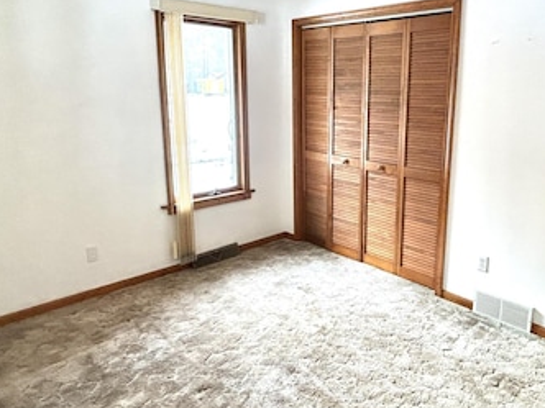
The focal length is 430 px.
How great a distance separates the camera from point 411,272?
3280 mm

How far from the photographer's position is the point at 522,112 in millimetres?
2362

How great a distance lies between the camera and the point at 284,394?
220 cm

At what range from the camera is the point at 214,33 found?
3.56m

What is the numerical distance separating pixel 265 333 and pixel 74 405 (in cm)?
101

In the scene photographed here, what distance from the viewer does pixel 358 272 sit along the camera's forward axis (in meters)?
3.49

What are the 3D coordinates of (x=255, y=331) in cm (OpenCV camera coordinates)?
(-8, 78, 275)

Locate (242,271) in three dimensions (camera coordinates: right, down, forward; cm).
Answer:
(-21, 53, 363)

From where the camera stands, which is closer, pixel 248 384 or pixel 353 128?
pixel 248 384

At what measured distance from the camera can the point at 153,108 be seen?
3.29m

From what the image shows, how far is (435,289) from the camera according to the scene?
3.06 meters

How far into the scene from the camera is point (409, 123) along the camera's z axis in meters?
3.02

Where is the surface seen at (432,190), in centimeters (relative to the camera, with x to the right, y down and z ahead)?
(118, -10, 299)

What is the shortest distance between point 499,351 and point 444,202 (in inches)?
39.4

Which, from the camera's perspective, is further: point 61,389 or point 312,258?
point 312,258

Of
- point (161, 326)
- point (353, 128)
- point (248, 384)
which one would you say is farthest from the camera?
point (353, 128)

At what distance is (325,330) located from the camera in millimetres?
2711

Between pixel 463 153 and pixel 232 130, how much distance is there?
1988 mm

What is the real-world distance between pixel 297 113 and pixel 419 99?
1.28 metres

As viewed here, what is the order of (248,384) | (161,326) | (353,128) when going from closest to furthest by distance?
(248,384) < (161,326) < (353,128)

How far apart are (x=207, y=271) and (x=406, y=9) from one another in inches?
99.3

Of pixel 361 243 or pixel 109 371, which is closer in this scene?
pixel 109 371

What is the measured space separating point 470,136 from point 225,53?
213cm
